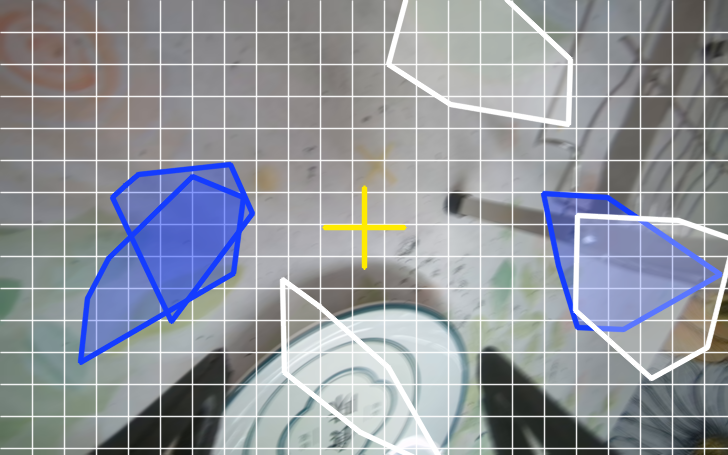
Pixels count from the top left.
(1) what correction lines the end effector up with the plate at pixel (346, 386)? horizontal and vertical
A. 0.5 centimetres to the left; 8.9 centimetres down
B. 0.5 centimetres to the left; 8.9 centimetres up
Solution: A
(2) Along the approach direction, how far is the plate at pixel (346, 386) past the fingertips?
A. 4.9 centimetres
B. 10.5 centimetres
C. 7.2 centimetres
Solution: A
